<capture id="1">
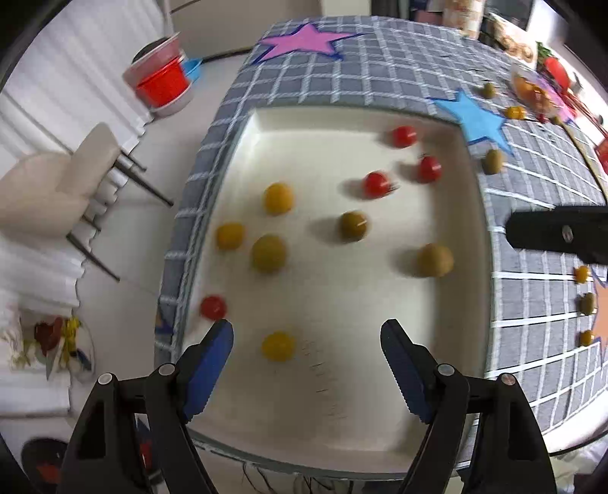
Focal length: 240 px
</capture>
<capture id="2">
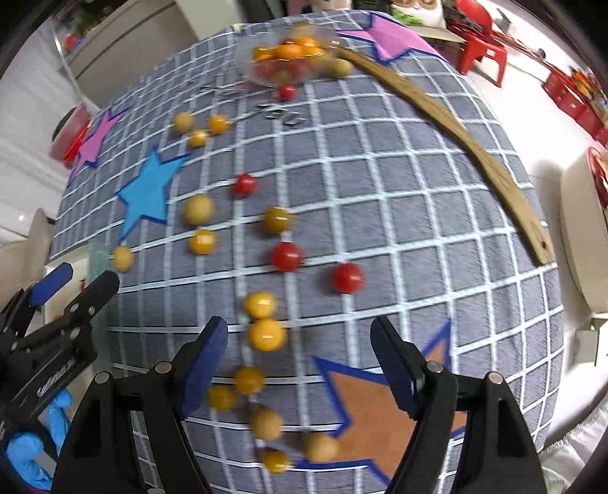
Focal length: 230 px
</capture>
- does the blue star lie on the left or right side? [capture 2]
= left
